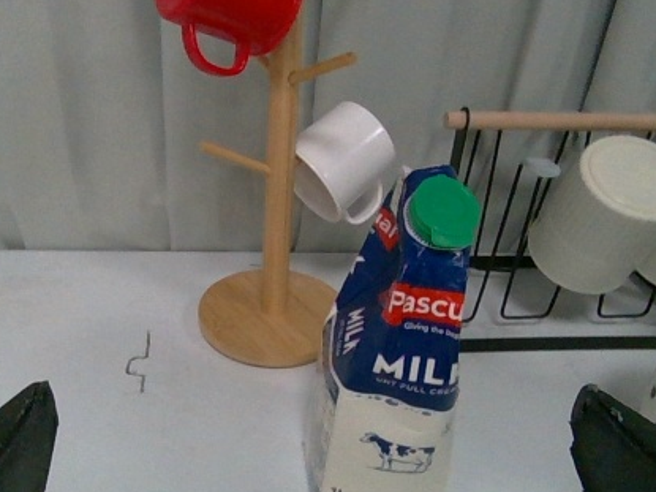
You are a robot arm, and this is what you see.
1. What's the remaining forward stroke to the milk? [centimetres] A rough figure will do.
15
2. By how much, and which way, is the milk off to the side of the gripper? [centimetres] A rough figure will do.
right by 6
